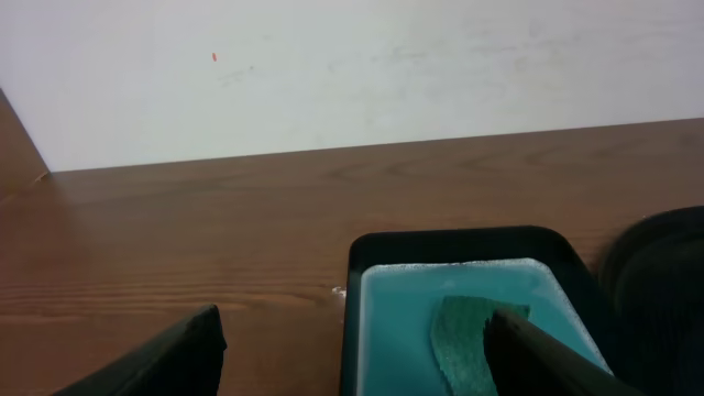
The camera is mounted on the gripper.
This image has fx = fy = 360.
<question>Report the depth value at point (x=77, y=217). A rough figure will do. Tell me briefly.</question>
<answer>484 millimeters, roughly.</answer>
<question>Tell me the distance from the camera to point (x=216, y=80). A rough figure will do. Answer in a sentence.</question>
<answer>The camera is 544 millimeters from point (x=216, y=80).</answer>
<question>Point (x=133, y=202) from point (x=216, y=80), distance? A rough figure will do. Answer in a sentence.</question>
<answer>My estimate is 216 millimeters.</answer>
